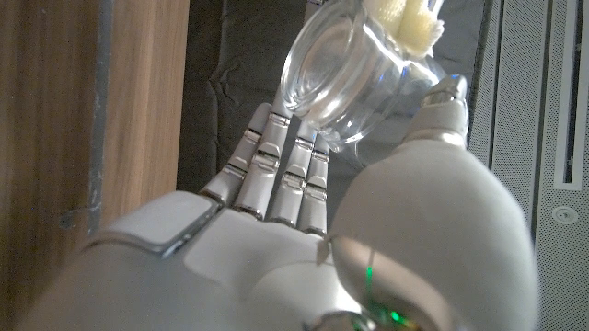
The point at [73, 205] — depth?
16.1 centimetres
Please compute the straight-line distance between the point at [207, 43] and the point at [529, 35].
140.7 centimetres
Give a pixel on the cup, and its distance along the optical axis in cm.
[345, 78], 10.0 centimetres
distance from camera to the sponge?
12.0 centimetres
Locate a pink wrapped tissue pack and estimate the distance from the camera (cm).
No pink wrapped tissue pack visible
